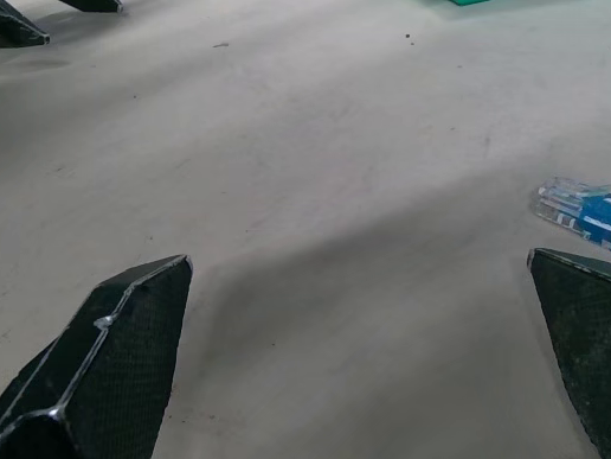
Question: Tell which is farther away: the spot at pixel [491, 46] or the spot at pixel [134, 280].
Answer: the spot at pixel [491, 46]

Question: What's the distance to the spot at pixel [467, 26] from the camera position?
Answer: 20.8 centimetres

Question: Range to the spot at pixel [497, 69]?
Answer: 17.6 centimetres

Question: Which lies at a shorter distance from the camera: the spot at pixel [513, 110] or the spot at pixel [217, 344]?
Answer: the spot at pixel [217, 344]

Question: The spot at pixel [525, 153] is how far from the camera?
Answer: 13.8 centimetres

